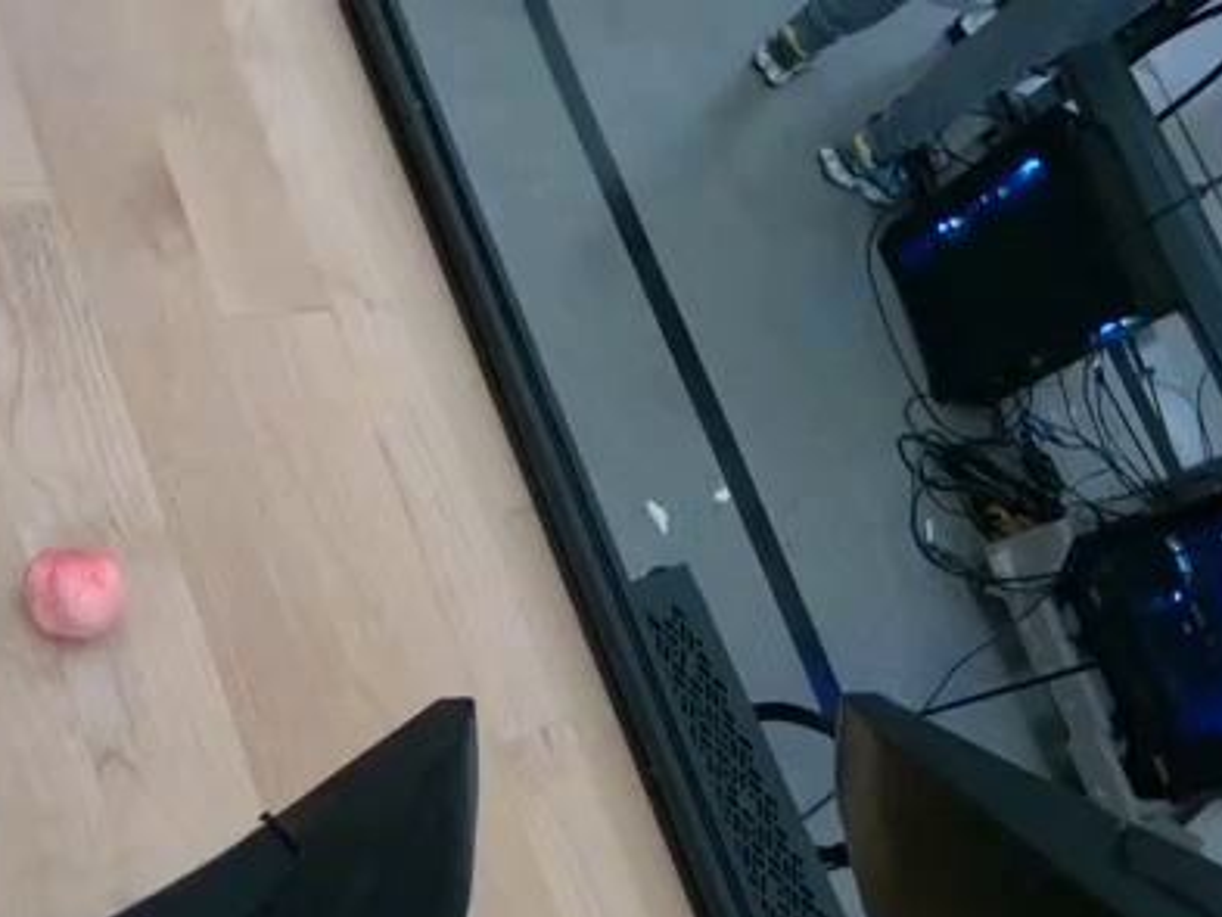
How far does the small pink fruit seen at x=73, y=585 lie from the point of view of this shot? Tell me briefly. Roughly 308mm from the viewpoint.
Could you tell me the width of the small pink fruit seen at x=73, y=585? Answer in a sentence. I'd put it at 30mm.
